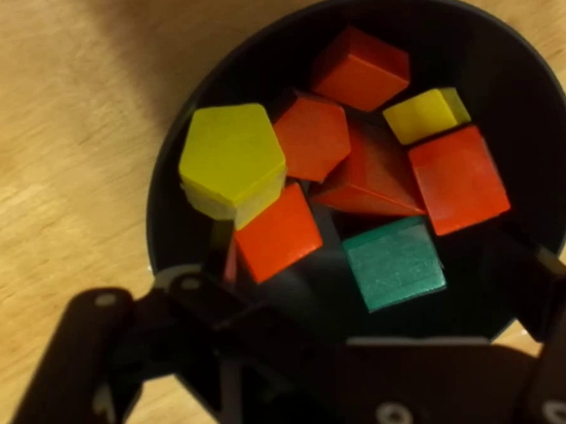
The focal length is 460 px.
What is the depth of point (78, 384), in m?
0.08
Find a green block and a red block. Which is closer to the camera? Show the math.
Green block: pixel (393, 258), depth ≈ 22.0 cm
Red block: pixel (458, 178), depth ≈ 19.9 cm
Comparison: 19.9 < 22.0
Answer: red block
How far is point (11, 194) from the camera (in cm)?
22.2
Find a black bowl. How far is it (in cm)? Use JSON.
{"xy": [472, 55], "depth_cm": 18.3}
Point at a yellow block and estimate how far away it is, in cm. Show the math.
Position in the image: (432, 112)
Edge pixels: (419, 95), (433, 134)
Size in pixels = sqrt((433 - 419)^2 + (134 - 95)^2) = 41 px
Actual size ≈ 1.9 cm
Depth = focal length * actual size / size in pixels = 460 * 1.9 / 41 = 21.3 cm
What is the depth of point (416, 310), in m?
0.23
